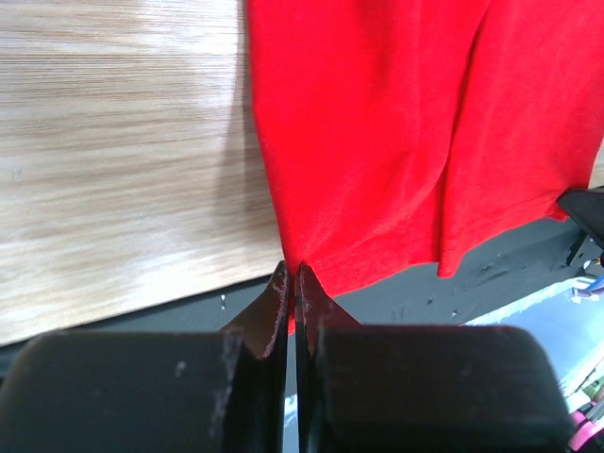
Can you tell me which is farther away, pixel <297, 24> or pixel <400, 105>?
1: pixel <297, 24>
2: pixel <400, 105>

2

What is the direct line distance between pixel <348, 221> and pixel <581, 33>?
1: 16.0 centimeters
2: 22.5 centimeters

1

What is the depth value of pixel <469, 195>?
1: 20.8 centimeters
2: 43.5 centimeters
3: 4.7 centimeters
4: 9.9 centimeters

1

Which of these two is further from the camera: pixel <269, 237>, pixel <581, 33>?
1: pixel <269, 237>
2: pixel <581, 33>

2

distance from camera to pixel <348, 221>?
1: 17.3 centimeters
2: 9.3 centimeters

1

